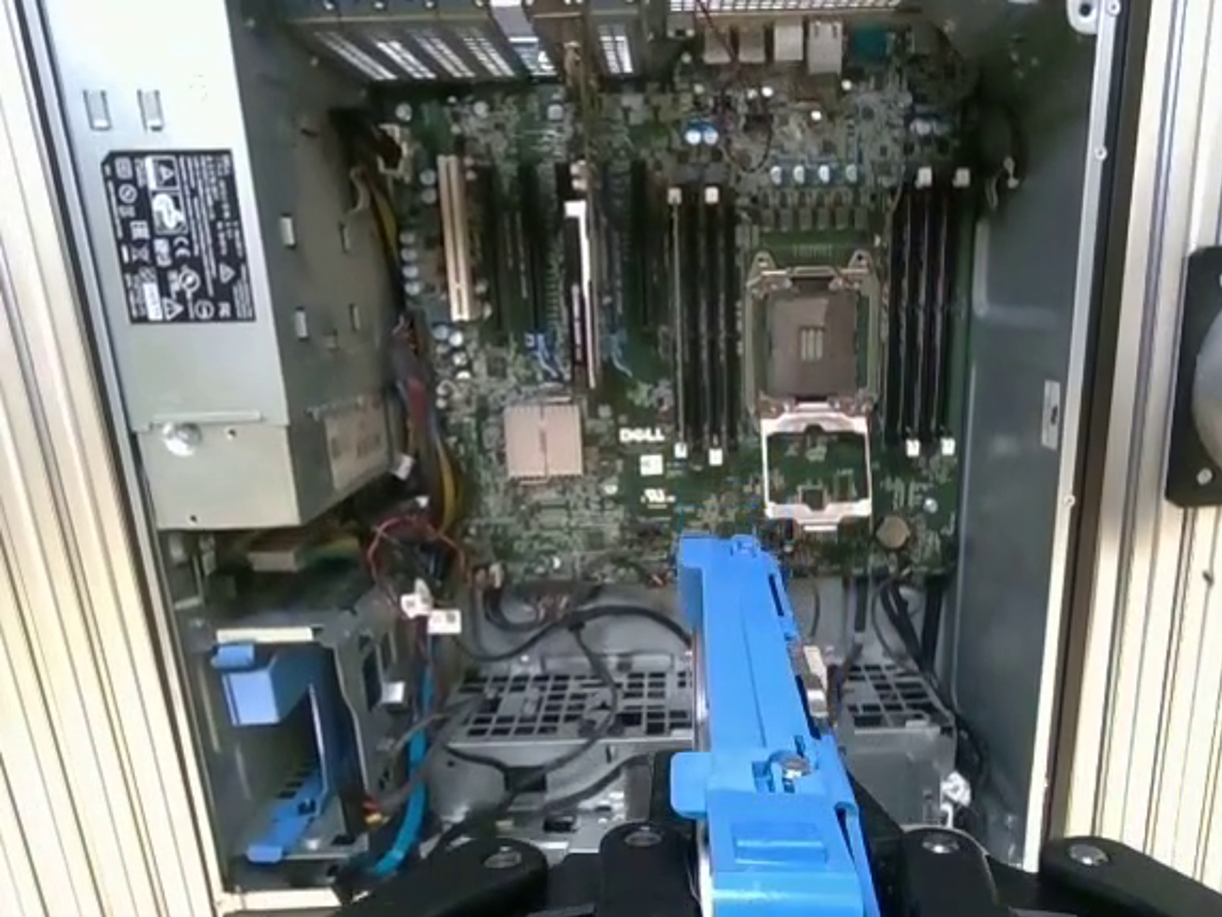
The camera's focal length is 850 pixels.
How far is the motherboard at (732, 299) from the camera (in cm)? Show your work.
Physical size ≈ 32.0 cm
Edges: (406, 303), (966, 297)
Apparent size = √((966 − 406)² + (303 − 297)²) = 560 px
Distance = focal length × physical size / apparent size = 850 × 32.0 / 560 = 48.6 cm
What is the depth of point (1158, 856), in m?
0.622
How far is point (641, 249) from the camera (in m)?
0.472
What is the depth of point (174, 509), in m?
0.362
